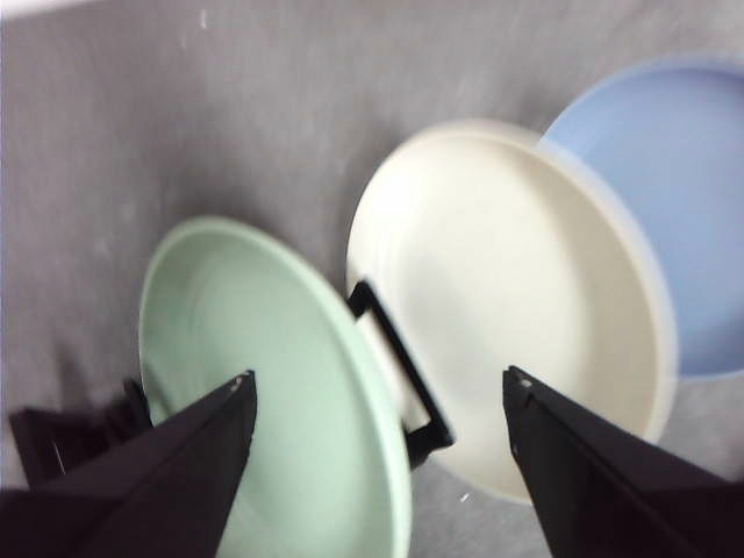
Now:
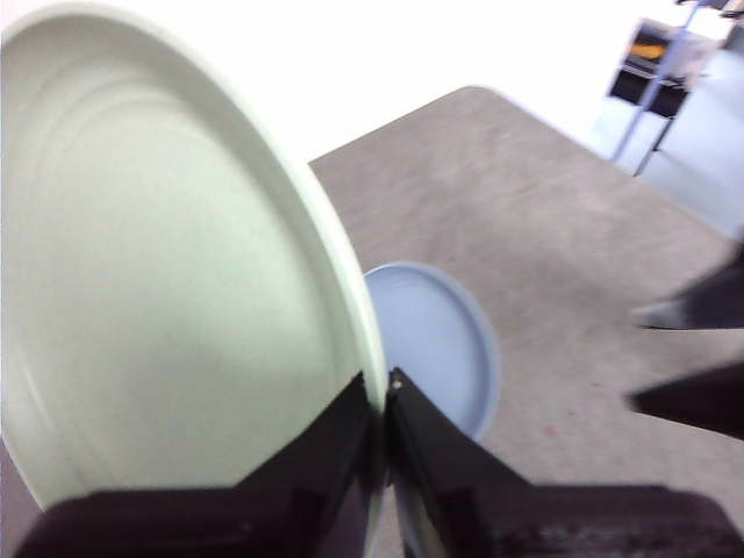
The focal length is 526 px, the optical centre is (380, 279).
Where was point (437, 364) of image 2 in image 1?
[709, 239]
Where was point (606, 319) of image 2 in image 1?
out of view
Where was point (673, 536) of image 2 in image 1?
on the gripper
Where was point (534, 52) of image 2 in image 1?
out of view
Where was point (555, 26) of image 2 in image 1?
out of view
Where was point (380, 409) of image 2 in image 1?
on the gripper
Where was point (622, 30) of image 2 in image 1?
out of view
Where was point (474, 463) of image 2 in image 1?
on the gripper
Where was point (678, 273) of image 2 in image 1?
out of view
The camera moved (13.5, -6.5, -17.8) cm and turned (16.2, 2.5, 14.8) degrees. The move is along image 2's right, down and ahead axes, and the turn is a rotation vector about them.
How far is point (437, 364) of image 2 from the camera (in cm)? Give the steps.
In image 1: (709, 239)
Lens distortion: small
Without the rotation = (709, 239) rotated by (-16.2, -2.5, -14.8) degrees = (675, 308)
Parallax in x = 675 − 437 = 238 px
Pixels from centre = 675 − 380 = 295 px
Depth = (focal length × move right − pixels from centre × move ahead) ÷ parallax = (526 × 13.5 − 295 × (-17.8)) ÷ 238 = (7101 − (-5251)) ÷ 238 = 12352 ÷ 238 = 51.9 cm
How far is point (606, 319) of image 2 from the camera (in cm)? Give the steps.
In image 1: out of view, so can't triangulate
Depth by eye ≈ 70.4 cm
